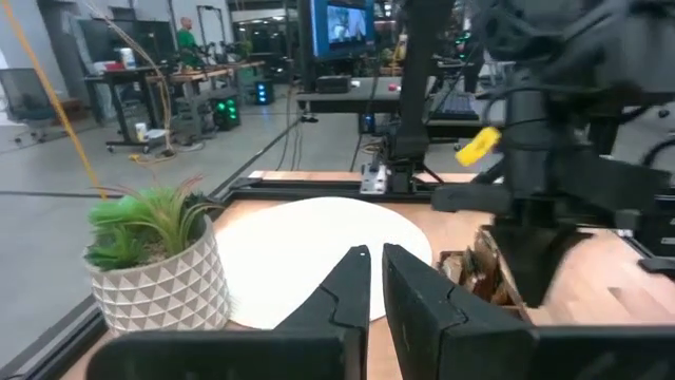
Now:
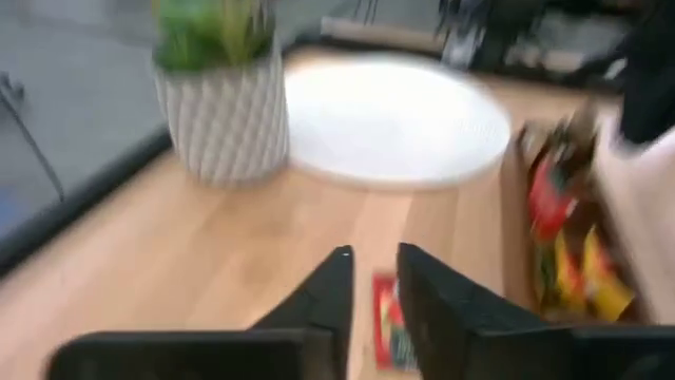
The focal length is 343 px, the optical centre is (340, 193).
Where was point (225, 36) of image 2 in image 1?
[159, 228]
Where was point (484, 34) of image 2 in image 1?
[390, 170]
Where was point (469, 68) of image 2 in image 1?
[385, 197]
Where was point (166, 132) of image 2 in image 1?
[100, 316]
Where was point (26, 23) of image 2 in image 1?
out of view
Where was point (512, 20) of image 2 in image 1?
[408, 157]
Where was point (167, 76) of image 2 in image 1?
[103, 275]
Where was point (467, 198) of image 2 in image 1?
hidden
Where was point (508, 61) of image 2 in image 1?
[415, 187]
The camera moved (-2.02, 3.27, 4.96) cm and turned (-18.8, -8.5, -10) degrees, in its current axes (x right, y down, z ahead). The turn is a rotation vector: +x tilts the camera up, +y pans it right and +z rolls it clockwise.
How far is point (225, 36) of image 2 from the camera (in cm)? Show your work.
Match in image 1: (159, 228)
Lens distortion: small
With the camera's turn undone = (159, 228) rotated by (18.8, 8.5, 10) degrees = (222, 89)
Shift in y = 89 − 36 = 53 px
Pixels from centre = 89 − 193 = -104 px
Depth = (focal length × move down − pixels from centre × move ahead) / shift = (343 × 3.27 − (-104) × 4.96) / 53 = (1121.61 − (-515.84)) / 53 = 1637.45 / 53 = 30.9 cm
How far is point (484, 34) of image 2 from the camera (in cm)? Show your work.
Match in image 1: (390, 170)
Lens distortion: small
With the camera's turn undone = (390, 170) rotated by (18.8, 8.5, 10) degrees = (464, 63)
Shift in y = 63 − 34 = 29 px
Pixels from centre = 63 − 193 = -130 px
Depth = (focal length × move down − pixels from centre × move ahead) / shift = (343 × 3.27 − (-130) × 4.96) / 29 = (1121.61 − (-644.8)) / 29 = 1766.41 / 29 = 60.9 cm
